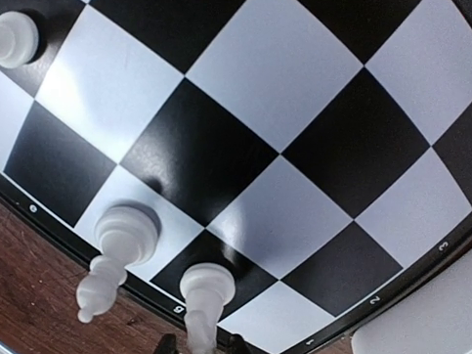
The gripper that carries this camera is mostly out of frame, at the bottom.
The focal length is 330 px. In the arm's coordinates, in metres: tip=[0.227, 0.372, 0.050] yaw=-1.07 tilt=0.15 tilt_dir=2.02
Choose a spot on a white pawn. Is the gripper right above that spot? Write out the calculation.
White pawn: pixel (10, 42)
Going straight down, the gripper lands at: (210, 302)
Gap right in the image ≈ -0.049 m
Gap up in the image ≈ 0.090 m
Image right, in the arm's axes = (cos(yaw), sin(yaw)) = (cos(-1.07), sin(-1.07)) = (0.480, -0.877)
Image up, in the arm's axes = (-sin(yaw), cos(yaw)) = (0.877, 0.480)
Move = gap right * image right + gap up * image up = -0.049 * (0.480, -0.877) + 0.090 * (0.877, 0.480) = (0.055, 0.086) m
Target = tip + move = (0.227, 0.372) + (0.055, 0.086) = (0.282, 0.458) m
Distance to move = sqrt(0.055^2 + 0.086^2) = 0.102 m
Lined up (within 0.02 m)? 0.102 >= 0.02, so no
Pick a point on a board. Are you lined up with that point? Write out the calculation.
Board: pixel (290, 97)
Going straight down, the gripper lands at: (210, 302)
Gap right in the image ≈ 0.021 m
Gap up in the image ≈ 0.072 m
Image right, in the arm's axes = (cos(yaw), sin(yaw)) = (cos(-1.07), sin(-1.07)) = (0.480, -0.877)
Image up, in the arm's axes = (-sin(yaw), cos(yaw)) = (0.877, 0.480)
Move = gap right * image right + gap up * image up = 0.021 * (0.480, -0.877) + 0.072 * (0.877, 0.480) = (0.073, 0.016) m
Target = tip + move = (0.227, 0.372) + (0.073, 0.016) = (0.300, 0.388) m
Distance to move = sqrt(0.073^2 + 0.016^2) = 0.075 m
Lined up (within 0.02 m)? 0.075 >= 0.02, so no
